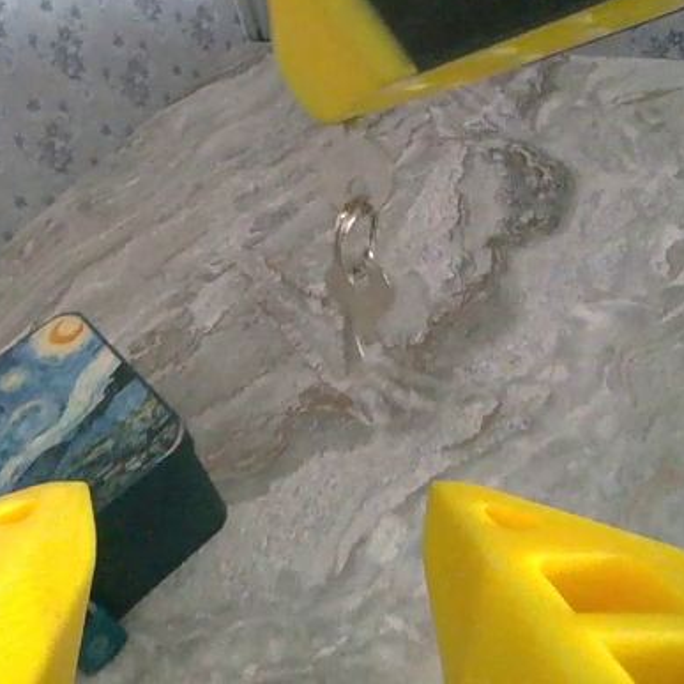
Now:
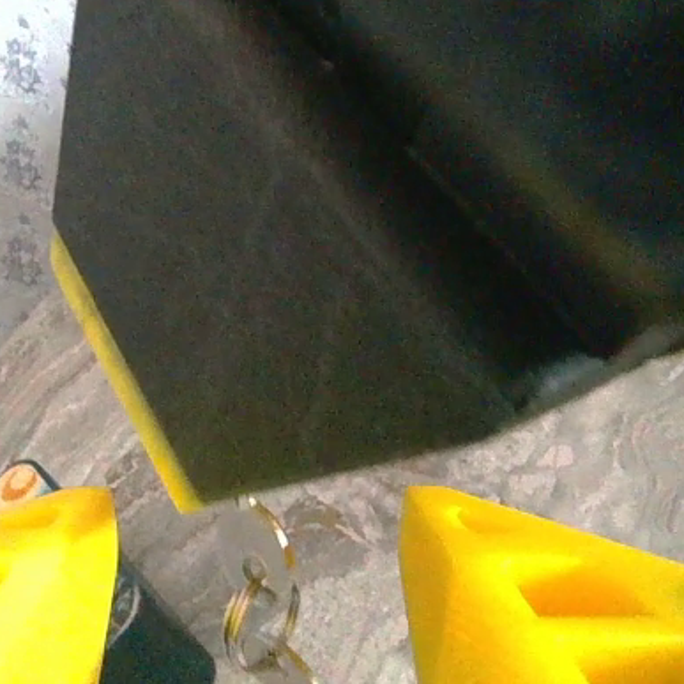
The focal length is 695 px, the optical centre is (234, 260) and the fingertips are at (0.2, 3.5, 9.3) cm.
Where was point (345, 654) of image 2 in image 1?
[346, 511]
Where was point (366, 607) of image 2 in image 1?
[369, 476]
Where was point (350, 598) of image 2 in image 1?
[356, 468]
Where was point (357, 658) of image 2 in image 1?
[357, 514]
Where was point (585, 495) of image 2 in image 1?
[575, 407]
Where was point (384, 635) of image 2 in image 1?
[383, 498]
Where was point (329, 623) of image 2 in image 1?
[334, 485]
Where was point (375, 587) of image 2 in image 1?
[379, 462]
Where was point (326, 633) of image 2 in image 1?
[330, 493]
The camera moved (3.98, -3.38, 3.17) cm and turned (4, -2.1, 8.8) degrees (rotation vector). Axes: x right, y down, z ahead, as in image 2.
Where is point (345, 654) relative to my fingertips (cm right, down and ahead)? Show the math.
Match in image 1: (346, 511)
Lens distortion: small
With the camera's turn undone = (346, 511) rotated by (-4, 2.1, -8.8) degrees = (418, 546)
Parallax in y = 546 − 654 = -108 px
Pixels from centre = 546 − 260 = 286 px
Depth = (focal length × move down − pixels from centre × move ahead) / parallax = (695 × (-3.38) − 286 × 3.17) / (-108) = (-2349.1 − 906.62) / (-108) = -3255.72 / (-108) = 30.1 cm
Right of the camera ≈ 4.9 cm
Down from the camera ≈ 17.2 cm
From the fingertips = (right, down, depth) − fingertips = (4.9, 17.2, 30.1) − (0.2, 3.5, 9.3) = (4.7, 13.7, 20.8) cm
Is that point where the fingertips would close? no
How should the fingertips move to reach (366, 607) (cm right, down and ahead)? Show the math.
Match in image 1: (369, 476)
Lens distortion: small
With the camera's turn undone = (369, 476) rotated by (-4, 2.1, -8.8) degrees = (435, 506)
Parallax in y = 506 − 607 = -101 px
Pixels from centre = 506 − 260 = 246 px
Depth = (focal length × move down − pixels from centre × move ahead) / parallax = (695 × (-3.38) − 246 × 3.17) / (-101) = (-2349.1 − 779.82) / (-101) = -3128.92 / (-101) = 31.0 cm
Right of the camera = (x − centre x) × depth / focal length = (366 − 234) × 31.0 / 695 = 5.9 cm
Down from the camera = (y − centre y) × depth / focal length = (607 − 260) × 31.0 / 695 = 15.5 cm
From the fingertips = (right, down, depth) − fingertips = (5.9, 15.5, 31.0) − (0.2, 3.5, 9.3) = (5.7, 12.0, 21.7) cm
Is that point where the fingertips would close? no
